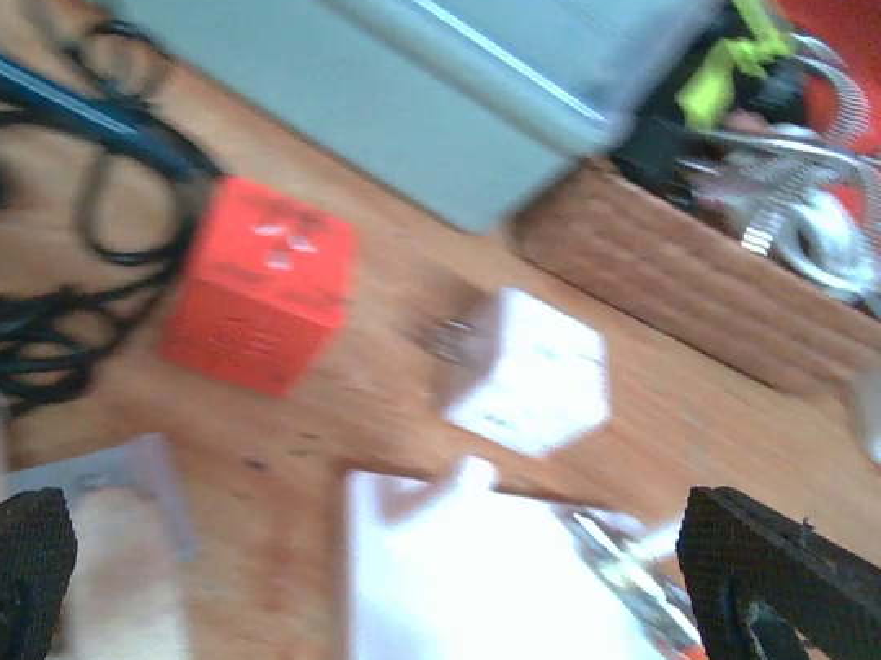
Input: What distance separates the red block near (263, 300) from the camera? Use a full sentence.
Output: The distance between the lens and the red block near (263, 300) is 230 millimeters.
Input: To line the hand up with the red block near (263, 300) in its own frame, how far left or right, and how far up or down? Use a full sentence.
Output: It's 41 millimeters to the left and 29 millimeters down in the gripper's frame.
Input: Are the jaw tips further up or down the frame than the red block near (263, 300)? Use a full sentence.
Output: In the frame, the jaw tips appear further down.
